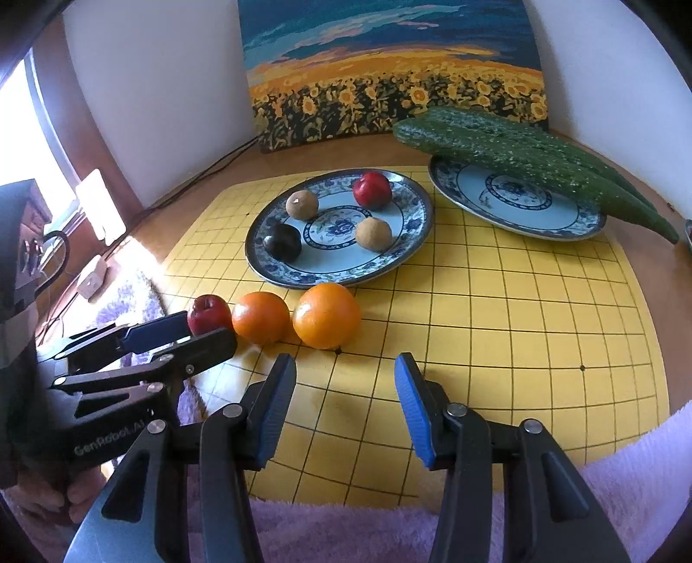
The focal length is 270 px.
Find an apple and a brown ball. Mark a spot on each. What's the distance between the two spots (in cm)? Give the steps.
Apple: at (371, 188), depth ~ 19.0 cm
Brown ball: at (373, 233), depth ~ 16.2 cm
Difference in the image plane ~ 4.2 cm
Depth difference = 19.0 - 16.2 = 2.8 cm
Straight-line distance = sqrt(difference in the image plane**2 + depth difference**2) = sqrt(4.2**2 + 2.8**2) = 5.0 cm
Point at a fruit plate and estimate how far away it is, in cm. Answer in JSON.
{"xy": [330, 255], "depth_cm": 18.6}
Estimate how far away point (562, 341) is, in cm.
11.2
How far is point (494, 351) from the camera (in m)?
0.121
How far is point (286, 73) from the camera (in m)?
0.317
